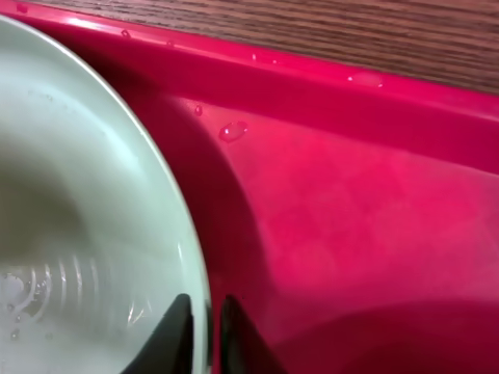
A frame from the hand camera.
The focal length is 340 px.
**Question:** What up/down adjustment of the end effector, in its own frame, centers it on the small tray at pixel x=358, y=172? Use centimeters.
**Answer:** You'd move 3.5 cm up.

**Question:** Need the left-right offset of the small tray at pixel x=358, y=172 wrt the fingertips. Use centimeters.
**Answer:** My estimate is 4.3 cm right.

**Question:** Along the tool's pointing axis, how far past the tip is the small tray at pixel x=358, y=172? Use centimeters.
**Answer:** 1.7 cm more.

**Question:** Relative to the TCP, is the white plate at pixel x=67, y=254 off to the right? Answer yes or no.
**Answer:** No

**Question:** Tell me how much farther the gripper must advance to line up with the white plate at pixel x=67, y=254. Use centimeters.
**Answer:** About 2.3 cm along the axis.

